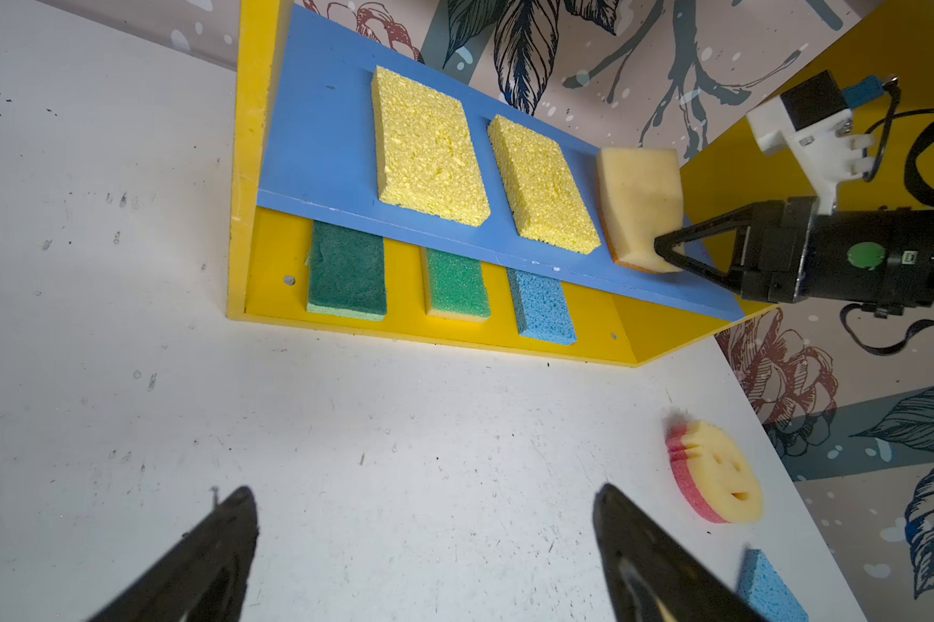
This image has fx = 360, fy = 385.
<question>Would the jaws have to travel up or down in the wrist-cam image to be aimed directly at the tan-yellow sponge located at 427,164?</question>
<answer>It's up.</answer>
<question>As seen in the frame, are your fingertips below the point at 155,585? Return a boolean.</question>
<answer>False.</answer>
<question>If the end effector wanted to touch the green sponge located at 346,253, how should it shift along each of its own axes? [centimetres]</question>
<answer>The hand-frame displacement from the fingertips to the green sponge located at 346,253 is 7.2 centimeters left, 2.9 centimeters down and 25.5 centimeters forward.</answer>
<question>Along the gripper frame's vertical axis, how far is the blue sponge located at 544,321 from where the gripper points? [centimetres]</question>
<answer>In the gripper's own frame, the vertical correction needed to align with the blue sponge located at 544,321 is 12.5 centimeters down.</answer>
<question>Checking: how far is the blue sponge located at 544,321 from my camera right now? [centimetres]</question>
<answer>Roughly 42.1 centimeters from the viewpoint.</answer>
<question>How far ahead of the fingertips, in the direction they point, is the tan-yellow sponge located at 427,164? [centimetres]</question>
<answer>18.6 centimeters more.</answer>
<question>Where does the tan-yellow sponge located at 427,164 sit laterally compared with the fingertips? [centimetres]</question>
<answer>About 0.3 centimeters right, I think.</answer>
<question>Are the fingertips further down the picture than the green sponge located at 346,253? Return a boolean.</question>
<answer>True.</answer>
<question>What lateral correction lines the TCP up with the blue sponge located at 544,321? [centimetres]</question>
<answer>For the blue sponge located at 544,321: 14.2 centimeters right.</answer>
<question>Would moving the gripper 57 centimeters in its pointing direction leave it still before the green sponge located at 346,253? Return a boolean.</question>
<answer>false</answer>
